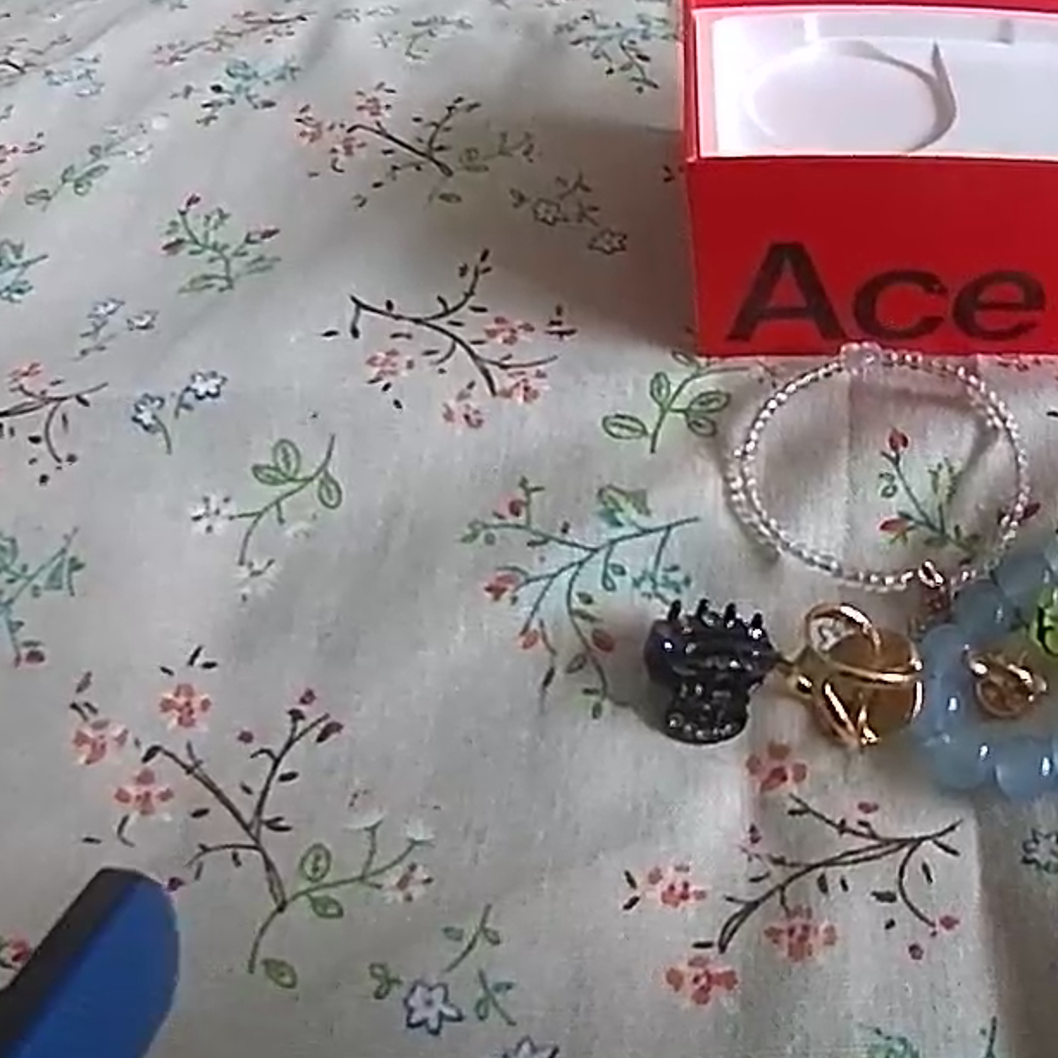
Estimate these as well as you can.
From the viewpoint of this photo, the small charm @ (703,659) is 0.19 metres away.
The width of the small charm @ (703,659) is 0.02 metres.
